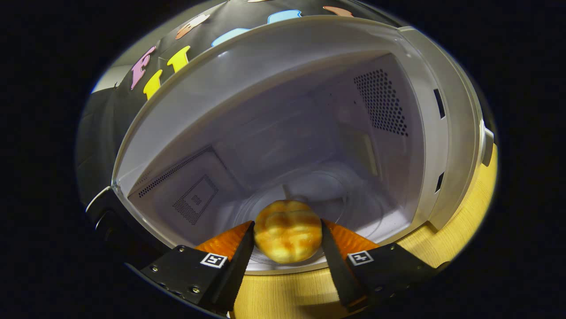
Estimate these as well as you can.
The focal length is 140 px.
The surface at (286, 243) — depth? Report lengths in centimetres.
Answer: About 10.4 cm.
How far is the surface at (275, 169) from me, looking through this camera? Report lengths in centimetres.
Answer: Somewhere near 31.0 cm.
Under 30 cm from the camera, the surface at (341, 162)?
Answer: yes
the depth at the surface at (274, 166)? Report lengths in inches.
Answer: About 12.1 in.
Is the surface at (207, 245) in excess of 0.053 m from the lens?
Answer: yes
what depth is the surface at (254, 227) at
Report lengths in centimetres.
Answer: Roughly 12.6 cm.
